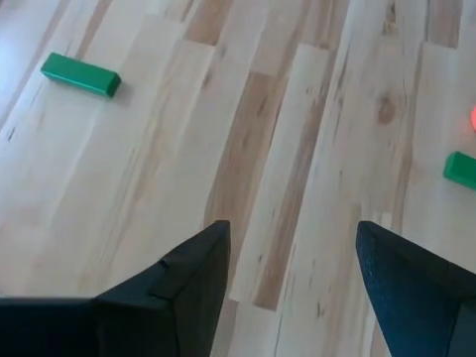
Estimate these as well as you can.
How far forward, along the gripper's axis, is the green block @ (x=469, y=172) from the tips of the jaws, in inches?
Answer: 8.0 inches
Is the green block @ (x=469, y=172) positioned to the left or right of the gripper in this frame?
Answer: right
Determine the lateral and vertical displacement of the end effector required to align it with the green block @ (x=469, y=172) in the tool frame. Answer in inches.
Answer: 7.3 inches to the right; 1.7 inches down
